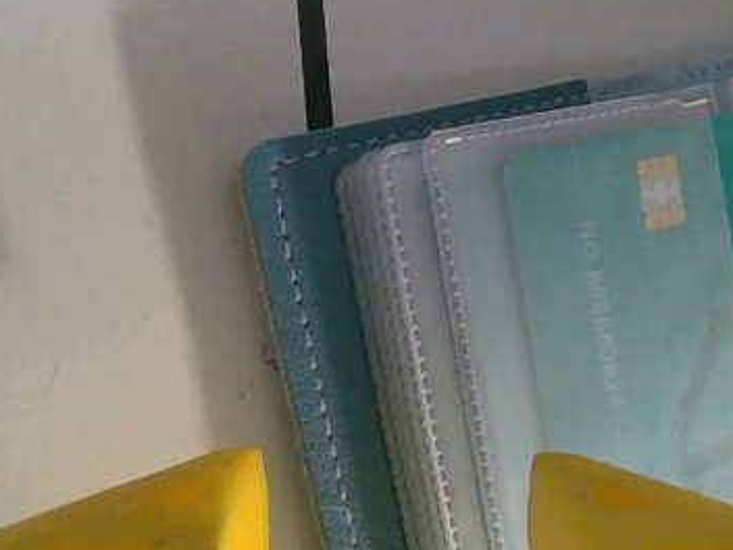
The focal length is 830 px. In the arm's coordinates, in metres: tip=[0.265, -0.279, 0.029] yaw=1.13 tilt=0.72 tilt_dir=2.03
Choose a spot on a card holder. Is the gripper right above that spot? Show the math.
Card holder: at (288, 315)
Going straight down, the gripper lands at: (340, 464)
Error right in the picture: about -0.008 m
Error up in the picture: about 0.019 m
Picture right, in the arm's axes = (cos(yaw), sin(yaw)) = (cos(1.13), sin(1.13)) = (0.427, 0.904)
Picture up, in the arm's axes = (-sin(yaw), cos(yaw)) = (-0.904, 0.427)
Move = error right * picture right + error up * picture up = -0.008 * (0.427, 0.904) + 0.019 * (-0.904, 0.427) = (-0.021, 0.001) m
Target = tip + move = (0.265, -0.279) + (-0.021, 0.001) = (0.244, -0.278) m
Length of the move = sqrt((-0.021)^2 + 0.001^2) = 0.021 m
Lined up (within 0.02 m)? 0.021 >= 0.02, so no
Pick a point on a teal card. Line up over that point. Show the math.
Teal card: at (638, 315)
Going straight down, the gripper lands at: (340, 464)
Error right in the picture: about 0.046 m
Error up in the picture: about 0.017 m
Picture right, in the arm's axes = (cos(yaw), sin(yaw)) = (cos(1.13), sin(1.13)) = (0.427, 0.904)
Picture up, in the arm's axes = (-sin(yaw), cos(yaw)) = (-0.904, 0.427)
Move = error right * picture right + error up * picture up = 0.046 * (0.427, 0.904) + 0.017 * (-0.904, 0.427) = (0.004, 0.049) m
Target = tip + move = (0.265, -0.279) + (0.004, 0.049) = (0.269, -0.230) m
Length of the move = sqrt(0.004^2 + 0.049^2) = 0.049 m
Lined up to begin with (within 0.02 m)? 0.049 >= 0.02, so no
